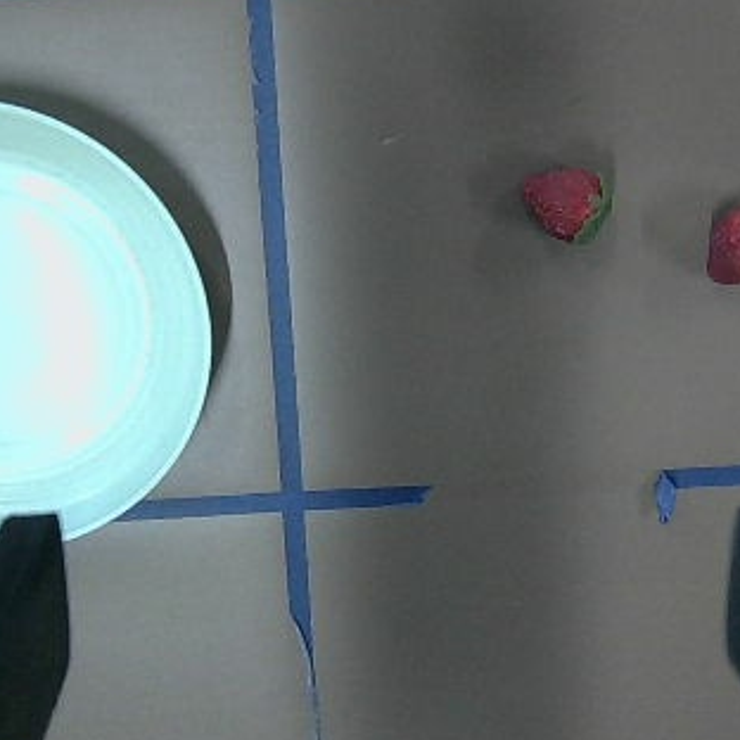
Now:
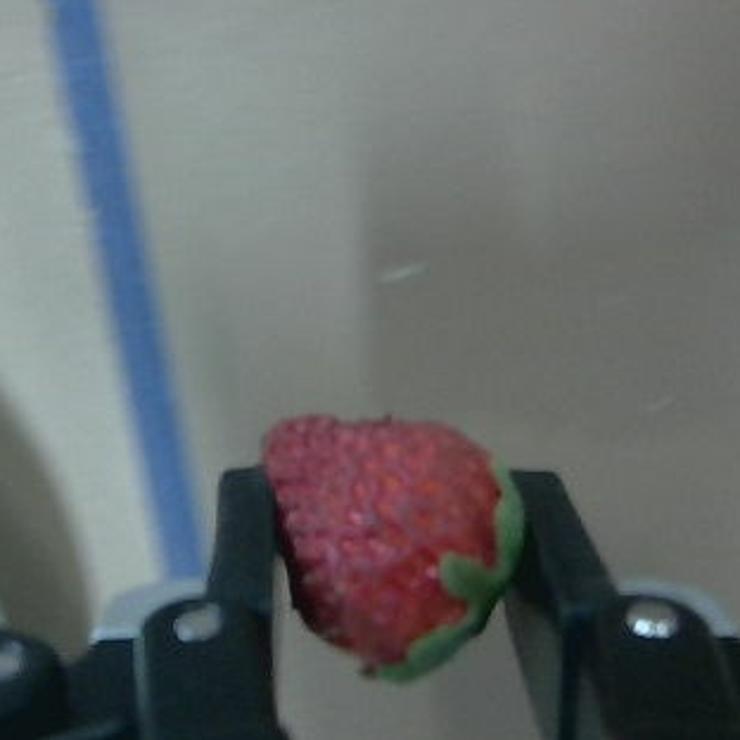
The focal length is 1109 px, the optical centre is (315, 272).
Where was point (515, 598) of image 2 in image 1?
on the gripper
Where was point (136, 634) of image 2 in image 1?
on the gripper
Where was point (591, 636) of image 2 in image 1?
on the gripper
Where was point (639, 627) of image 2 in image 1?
on the gripper
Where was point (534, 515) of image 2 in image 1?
on the gripper
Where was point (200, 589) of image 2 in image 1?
on the gripper
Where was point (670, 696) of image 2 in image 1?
on the gripper
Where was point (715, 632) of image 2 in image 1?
on the gripper
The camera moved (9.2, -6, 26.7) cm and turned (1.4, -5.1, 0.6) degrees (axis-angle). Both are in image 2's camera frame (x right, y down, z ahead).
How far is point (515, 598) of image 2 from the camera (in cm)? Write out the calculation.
In image 1: it moves with the camera, so can't triangulate
Depth ≈ 14.6 cm
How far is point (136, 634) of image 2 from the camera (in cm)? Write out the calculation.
In image 1: it moves with the camera, so can't triangulate
Depth ≈ 11.4 cm
